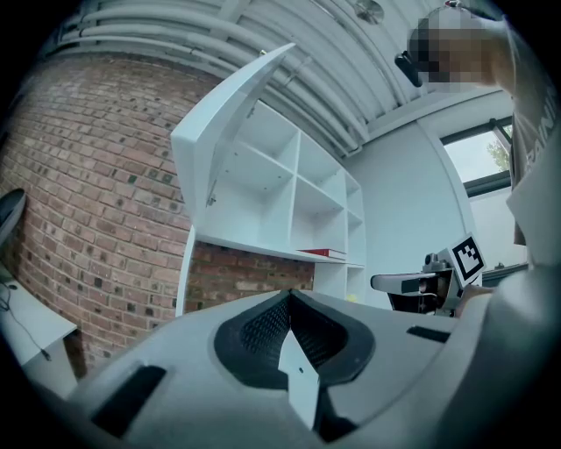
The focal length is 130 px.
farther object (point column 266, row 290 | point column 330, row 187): point column 330, row 187
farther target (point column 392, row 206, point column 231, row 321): point column 392, row 206
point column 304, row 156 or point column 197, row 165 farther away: point column 304, row 156
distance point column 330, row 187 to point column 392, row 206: 69 cm
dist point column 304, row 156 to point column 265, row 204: 42 cm
